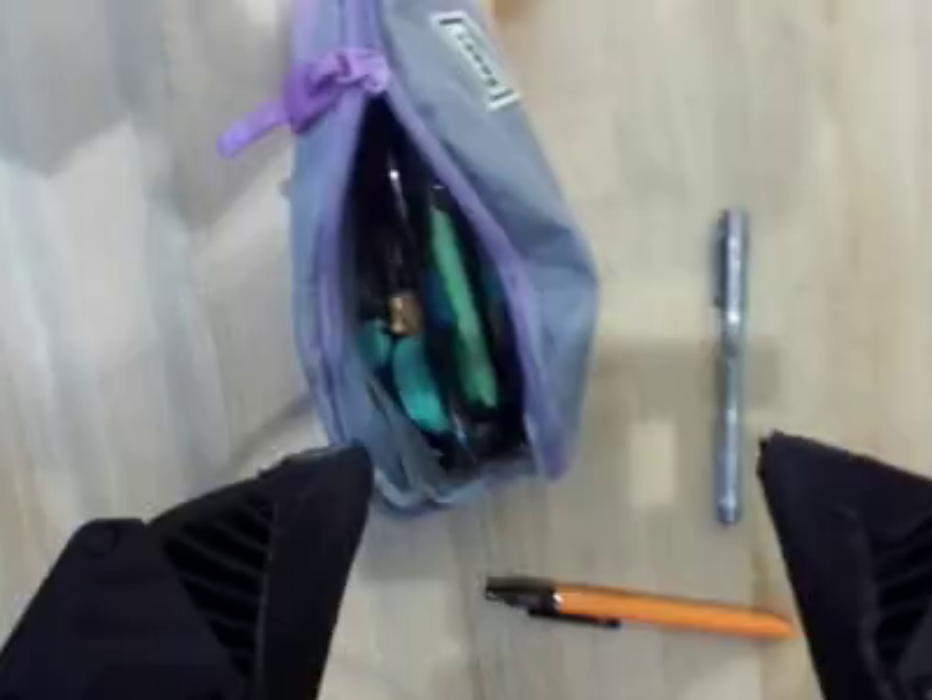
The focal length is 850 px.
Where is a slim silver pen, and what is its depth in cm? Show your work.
Location: (733, 361)
Edge pixels: (730, 210), (730, 524)
Size in pixels = 524 - 210 = 314 px
Physical size ≈ 14.1 cm
Depth = focal length · physical size / size in pixels = 850 · 14.1 / 314 = 38.2 cm
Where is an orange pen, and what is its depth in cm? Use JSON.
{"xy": [647, 610], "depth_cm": 39.1}
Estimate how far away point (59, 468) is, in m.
0.37
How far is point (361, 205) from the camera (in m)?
0.33
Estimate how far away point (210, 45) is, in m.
0.36
